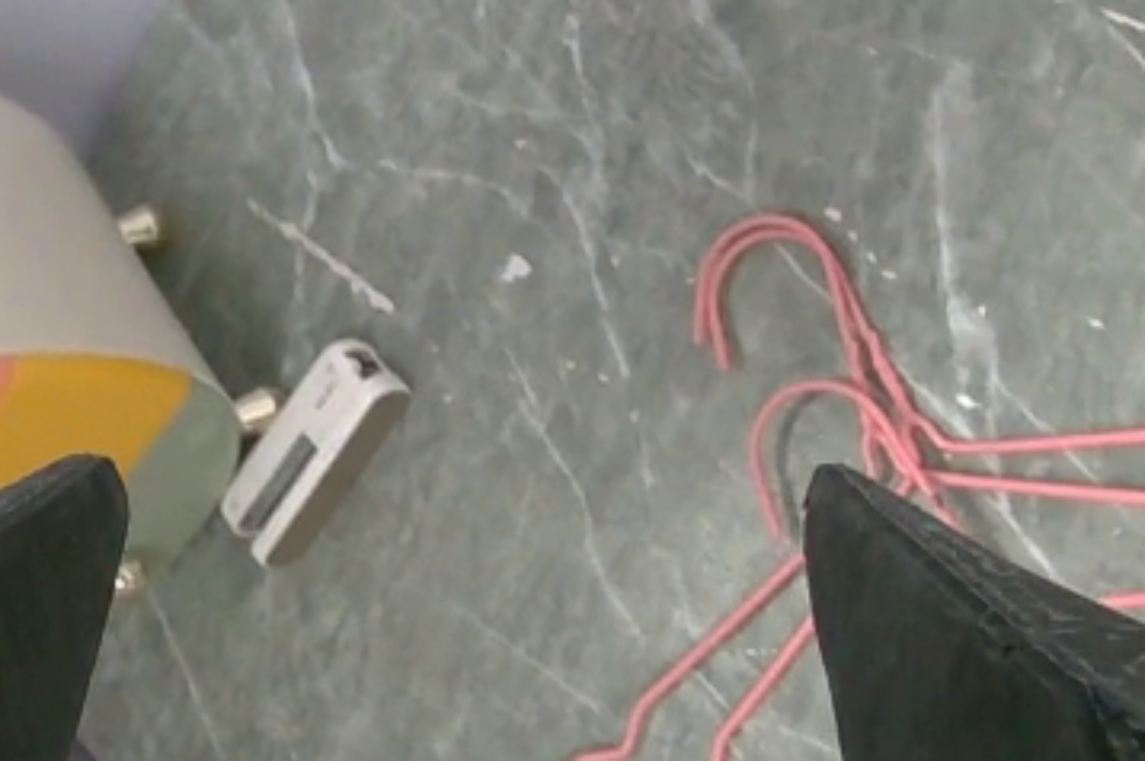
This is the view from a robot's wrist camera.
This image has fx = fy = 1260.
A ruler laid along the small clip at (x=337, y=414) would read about 10.1 cm.
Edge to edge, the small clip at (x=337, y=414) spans 4.4 cm.
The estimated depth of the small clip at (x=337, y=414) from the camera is 53.8 cm.
